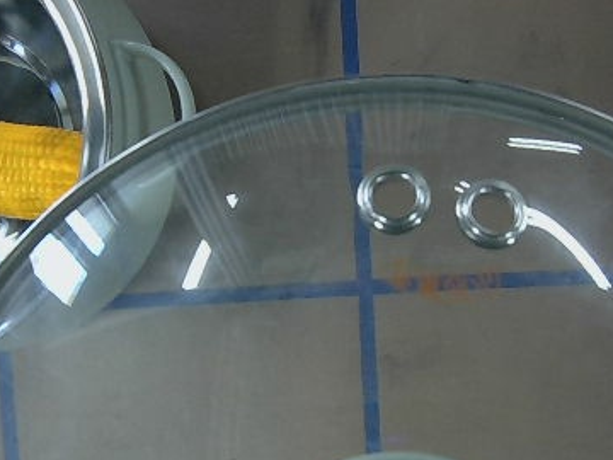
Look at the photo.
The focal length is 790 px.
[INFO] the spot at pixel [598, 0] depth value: 18.9 in
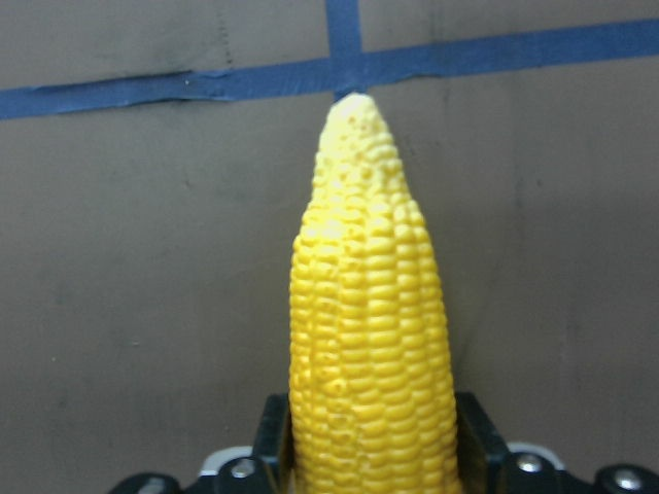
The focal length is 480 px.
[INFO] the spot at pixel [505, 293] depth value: 6.0 in
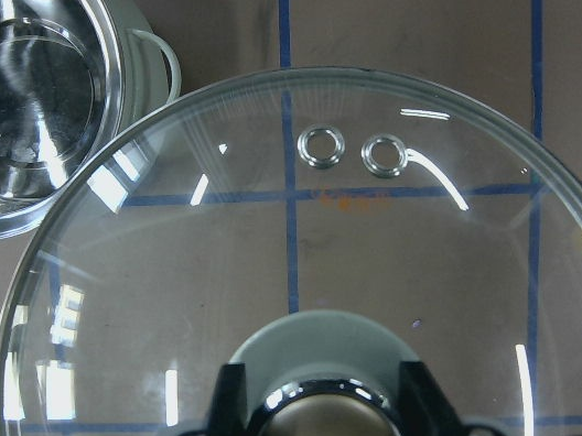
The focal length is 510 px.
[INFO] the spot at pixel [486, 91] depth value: 18.8 in
